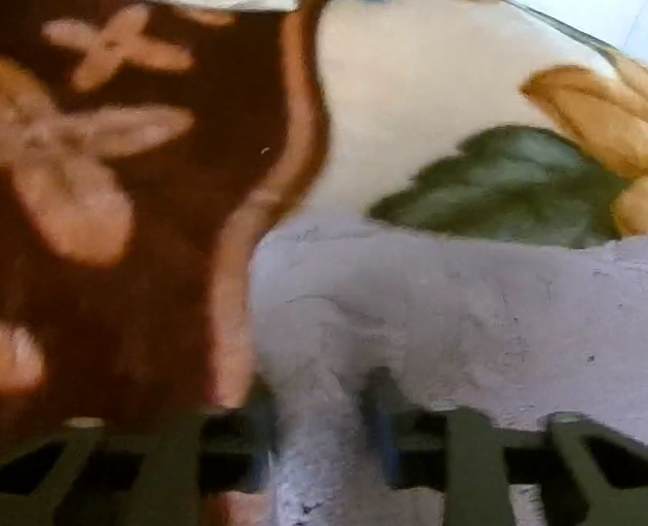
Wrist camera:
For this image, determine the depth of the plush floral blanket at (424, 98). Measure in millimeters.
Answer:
392 millimeters
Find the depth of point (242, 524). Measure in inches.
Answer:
6.4 inches
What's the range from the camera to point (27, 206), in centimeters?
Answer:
22.4 centimeters
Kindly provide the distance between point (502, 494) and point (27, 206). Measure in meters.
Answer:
0.223 meters
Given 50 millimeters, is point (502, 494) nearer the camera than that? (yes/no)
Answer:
No
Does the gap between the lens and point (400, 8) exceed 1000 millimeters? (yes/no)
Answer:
No
